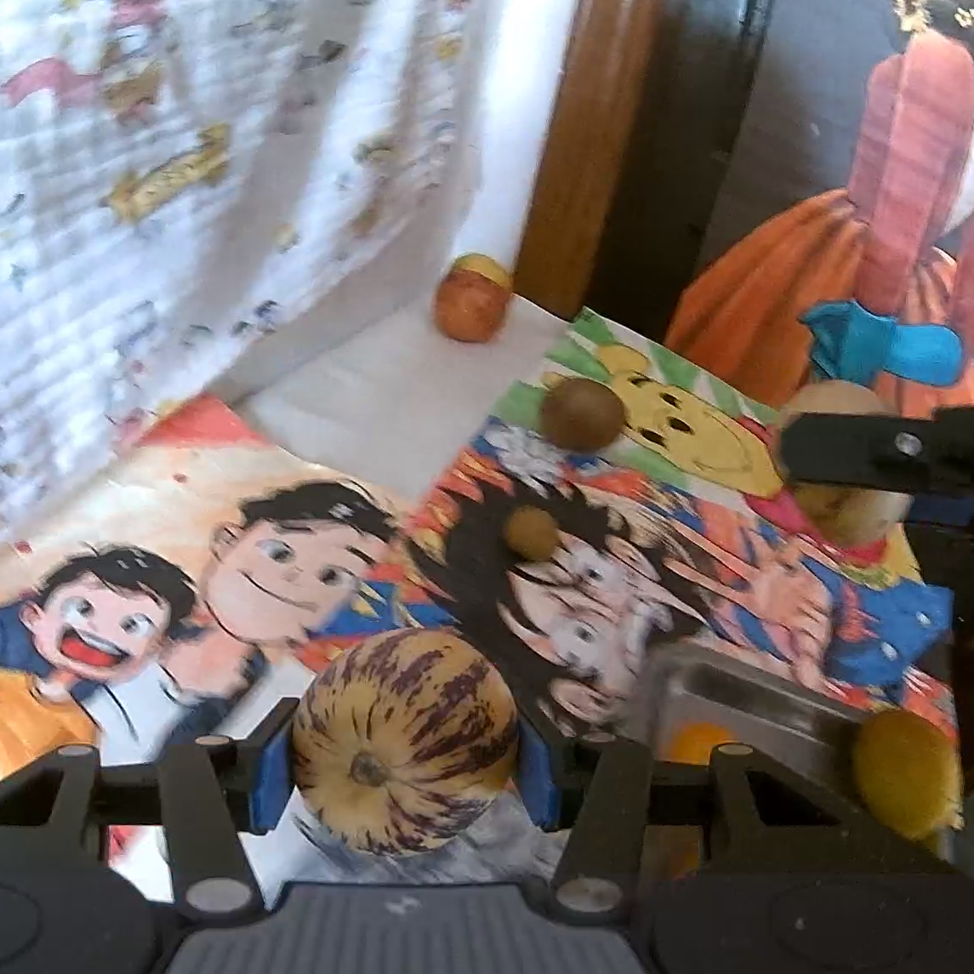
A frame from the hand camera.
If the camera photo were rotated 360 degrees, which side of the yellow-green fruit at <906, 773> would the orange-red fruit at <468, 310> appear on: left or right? left
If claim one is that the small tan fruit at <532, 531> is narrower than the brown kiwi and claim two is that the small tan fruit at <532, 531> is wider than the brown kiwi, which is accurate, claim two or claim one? claim one
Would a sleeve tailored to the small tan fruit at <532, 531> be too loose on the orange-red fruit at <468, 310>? no
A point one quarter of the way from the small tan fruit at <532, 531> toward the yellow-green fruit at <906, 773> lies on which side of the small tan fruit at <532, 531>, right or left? right
